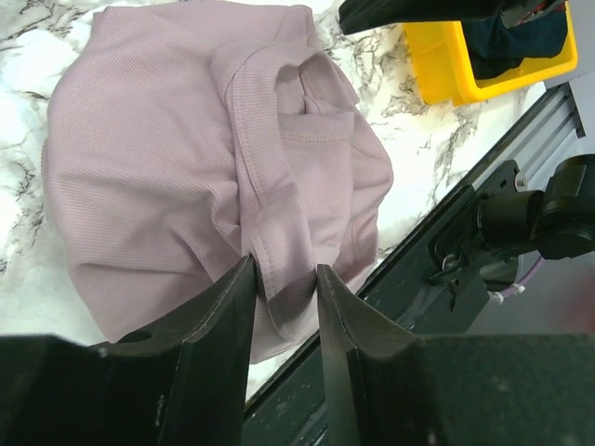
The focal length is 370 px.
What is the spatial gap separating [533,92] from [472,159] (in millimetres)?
189

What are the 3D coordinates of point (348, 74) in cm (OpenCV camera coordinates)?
(4.4, -14.0, 33.2)

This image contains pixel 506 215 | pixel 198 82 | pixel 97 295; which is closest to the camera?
pixel 97 295

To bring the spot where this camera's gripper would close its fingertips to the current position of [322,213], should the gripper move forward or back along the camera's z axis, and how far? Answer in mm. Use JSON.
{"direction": "forward", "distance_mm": 84}

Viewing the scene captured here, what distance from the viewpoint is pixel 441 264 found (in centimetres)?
38.5

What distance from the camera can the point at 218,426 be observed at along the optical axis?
0.287ft

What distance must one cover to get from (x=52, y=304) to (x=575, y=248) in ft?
1.329

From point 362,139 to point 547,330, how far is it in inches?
16.95

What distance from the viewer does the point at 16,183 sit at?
0.201m

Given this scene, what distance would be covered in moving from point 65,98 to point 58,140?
0.025 m

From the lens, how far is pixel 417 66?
375mm

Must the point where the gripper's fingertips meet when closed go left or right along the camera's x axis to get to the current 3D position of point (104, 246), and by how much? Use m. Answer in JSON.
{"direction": "left", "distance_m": 0.093}

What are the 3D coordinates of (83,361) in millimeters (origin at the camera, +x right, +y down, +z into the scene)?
(-24, 15, 40)

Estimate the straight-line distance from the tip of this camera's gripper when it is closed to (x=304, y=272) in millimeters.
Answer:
9

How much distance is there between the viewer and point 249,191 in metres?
0.198

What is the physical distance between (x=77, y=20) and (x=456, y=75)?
0.301 metres

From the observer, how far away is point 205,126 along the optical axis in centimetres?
20.5

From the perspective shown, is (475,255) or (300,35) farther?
(475,255)

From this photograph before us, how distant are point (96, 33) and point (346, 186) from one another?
0.175 metres

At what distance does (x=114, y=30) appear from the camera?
0.207 m

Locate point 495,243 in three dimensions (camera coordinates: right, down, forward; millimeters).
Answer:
(217, 18, 400)

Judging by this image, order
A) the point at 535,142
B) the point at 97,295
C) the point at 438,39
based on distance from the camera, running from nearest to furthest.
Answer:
the point at 97,295 → the point at 438,39 → the point at 535,142

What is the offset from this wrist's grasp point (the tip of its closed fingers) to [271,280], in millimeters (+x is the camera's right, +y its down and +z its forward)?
(-5, 2, -2)

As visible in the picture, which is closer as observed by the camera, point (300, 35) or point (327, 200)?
point (327, 200)

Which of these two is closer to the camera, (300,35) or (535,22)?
(300,35)

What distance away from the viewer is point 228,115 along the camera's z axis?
0.206m

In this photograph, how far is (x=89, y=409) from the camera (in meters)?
0.043
